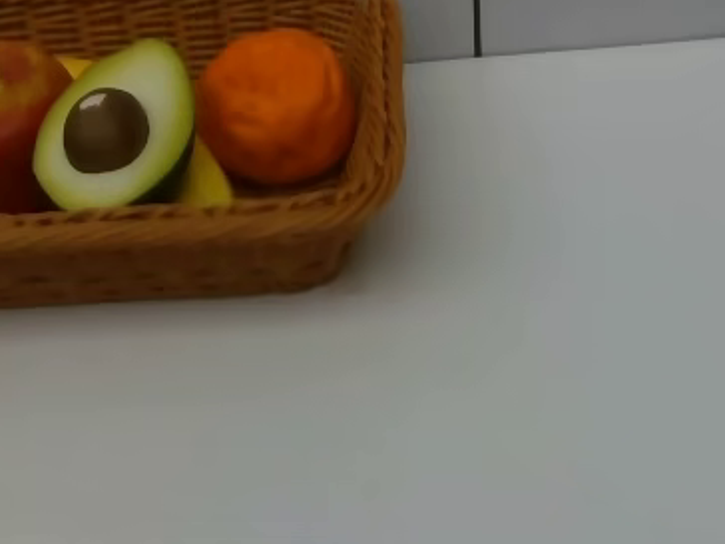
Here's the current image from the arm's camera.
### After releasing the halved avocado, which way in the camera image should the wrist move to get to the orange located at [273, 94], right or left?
right

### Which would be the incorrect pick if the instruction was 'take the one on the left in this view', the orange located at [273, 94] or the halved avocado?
the orange

